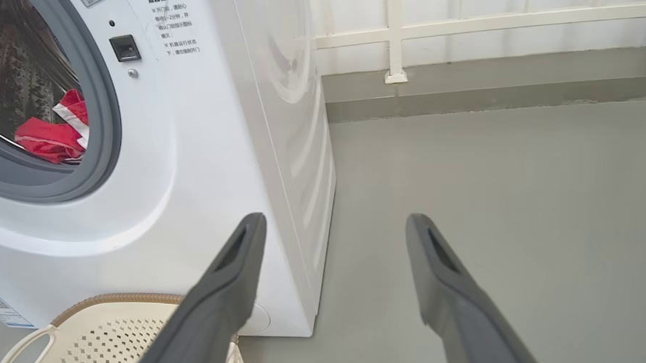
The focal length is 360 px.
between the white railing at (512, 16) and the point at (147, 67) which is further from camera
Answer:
the white railing at (512, 16)
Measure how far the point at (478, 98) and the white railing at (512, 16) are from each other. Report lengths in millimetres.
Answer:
265 mm
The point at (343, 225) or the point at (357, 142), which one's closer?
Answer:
the point at (343, 225)
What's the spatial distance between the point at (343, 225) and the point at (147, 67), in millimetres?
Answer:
522 mm
